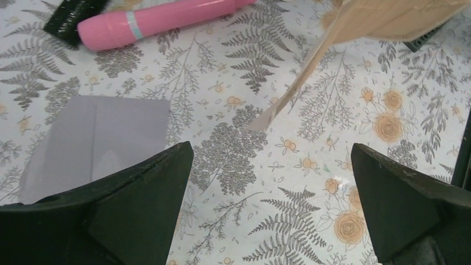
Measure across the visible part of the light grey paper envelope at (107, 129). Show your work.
Real size ≈ 17.6 cm
Opposite edges: (32, 157), (169, 108)
Size in pixels = sqrt((169 - 32)^2 + (157 - 108)^2) = 145 px
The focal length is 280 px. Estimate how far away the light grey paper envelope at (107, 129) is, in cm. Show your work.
Depth = focal length * real size / size in pixels = 280 * 17.6 / 145 = 34.0 cm
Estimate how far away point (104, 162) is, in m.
0.35
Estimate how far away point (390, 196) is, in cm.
9.9
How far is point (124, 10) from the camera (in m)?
0.39
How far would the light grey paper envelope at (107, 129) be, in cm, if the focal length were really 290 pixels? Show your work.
Depth = focal length * real size / size in pixels = 290 * 17.6 / 145 = 35.2 cm
